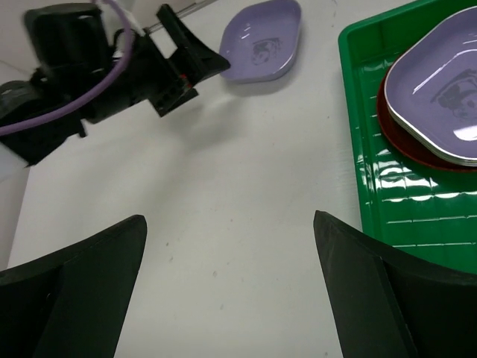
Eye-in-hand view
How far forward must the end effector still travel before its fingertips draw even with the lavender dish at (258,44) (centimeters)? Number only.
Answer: 42.4
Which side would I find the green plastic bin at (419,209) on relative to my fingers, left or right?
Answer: right
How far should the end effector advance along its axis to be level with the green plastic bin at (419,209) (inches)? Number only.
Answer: 4.0
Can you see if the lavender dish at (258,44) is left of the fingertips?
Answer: no
